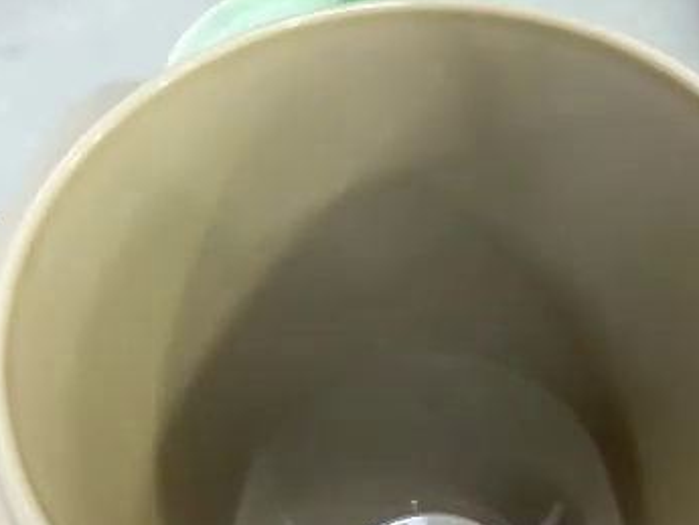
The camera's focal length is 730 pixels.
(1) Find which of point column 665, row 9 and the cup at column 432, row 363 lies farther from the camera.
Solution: It would be point column 665, row 9.
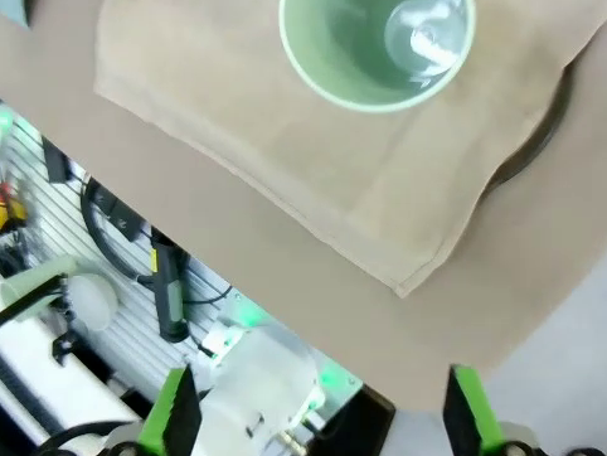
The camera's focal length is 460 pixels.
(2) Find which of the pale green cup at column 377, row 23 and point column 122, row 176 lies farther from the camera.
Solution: It would be point column 122, row 176.
